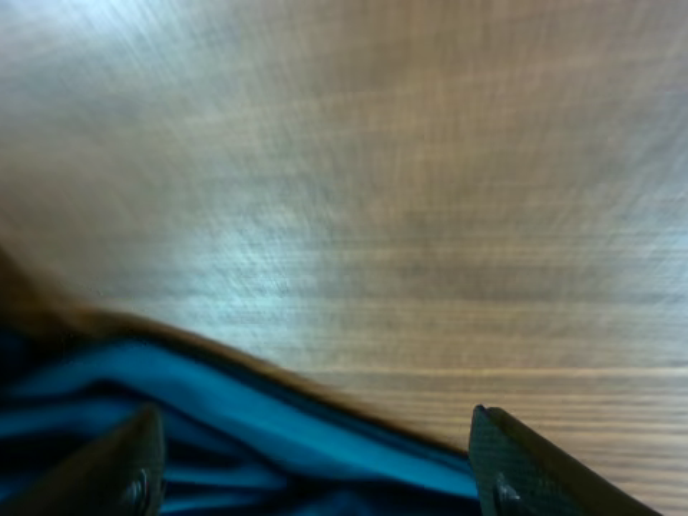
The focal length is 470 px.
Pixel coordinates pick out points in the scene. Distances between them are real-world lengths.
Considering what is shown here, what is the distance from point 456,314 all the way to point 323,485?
0.380 feet

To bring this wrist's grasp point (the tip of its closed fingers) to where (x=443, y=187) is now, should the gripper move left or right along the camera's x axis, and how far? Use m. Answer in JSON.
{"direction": "right", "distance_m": 0.029}

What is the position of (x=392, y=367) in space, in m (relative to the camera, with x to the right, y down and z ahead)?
(0.016, 0.037, 0.159)

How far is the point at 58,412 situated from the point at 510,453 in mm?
194

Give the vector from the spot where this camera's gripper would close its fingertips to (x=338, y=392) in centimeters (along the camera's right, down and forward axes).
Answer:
(0.2, 1.5, 7.8)

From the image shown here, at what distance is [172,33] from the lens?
10.9cm

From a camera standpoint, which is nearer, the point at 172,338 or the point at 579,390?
the point at 579,390

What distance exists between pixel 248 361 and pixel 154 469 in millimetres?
87

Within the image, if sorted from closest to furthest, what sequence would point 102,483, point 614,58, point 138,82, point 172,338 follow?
point 102,483 < point 614,58 < point 138,82 < point 172,338

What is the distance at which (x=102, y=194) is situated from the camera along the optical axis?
14.1cm

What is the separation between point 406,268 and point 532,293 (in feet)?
0.116

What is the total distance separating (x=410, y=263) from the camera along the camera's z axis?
0.438ft

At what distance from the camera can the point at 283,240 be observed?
13.7 cm

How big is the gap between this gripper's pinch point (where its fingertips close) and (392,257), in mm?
55

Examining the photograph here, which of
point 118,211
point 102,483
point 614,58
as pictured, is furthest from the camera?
point 118,211

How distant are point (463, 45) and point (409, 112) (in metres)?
0.018

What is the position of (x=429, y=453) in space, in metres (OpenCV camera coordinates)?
(0.033, 0.076, 0.183)

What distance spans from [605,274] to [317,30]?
3.73 inches

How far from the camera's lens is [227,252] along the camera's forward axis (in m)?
0.145

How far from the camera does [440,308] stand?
0.141 metres

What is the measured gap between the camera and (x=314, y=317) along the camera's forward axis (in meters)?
0.153

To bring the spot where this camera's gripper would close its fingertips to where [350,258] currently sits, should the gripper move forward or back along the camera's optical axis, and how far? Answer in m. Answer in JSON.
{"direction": "forward", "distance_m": 0.042}

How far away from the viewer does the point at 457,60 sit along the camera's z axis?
0.332ft

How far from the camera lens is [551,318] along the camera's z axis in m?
0.135

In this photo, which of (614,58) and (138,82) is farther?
(138,82)

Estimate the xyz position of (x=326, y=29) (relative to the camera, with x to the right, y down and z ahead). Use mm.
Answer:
(-4, -51, 103)

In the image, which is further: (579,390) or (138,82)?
(579,390)
